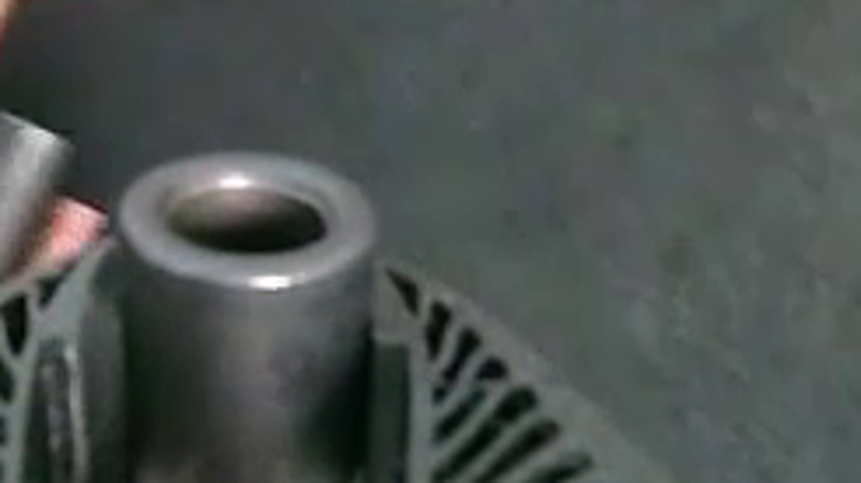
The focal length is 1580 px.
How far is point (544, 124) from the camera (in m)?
0.270
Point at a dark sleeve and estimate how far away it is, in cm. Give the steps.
Pixel: (243, 421)
Endpoints: (134, 414), (362, 414)
Size in the image = 362 - 134 = 228 px
Physical size ≈ 1.9 cm
Depth = focal length * physical size / size in the image = 1580 * 1.9 / 228 = 13.2 cm
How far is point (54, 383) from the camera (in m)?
0.121
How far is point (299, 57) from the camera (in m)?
0.284
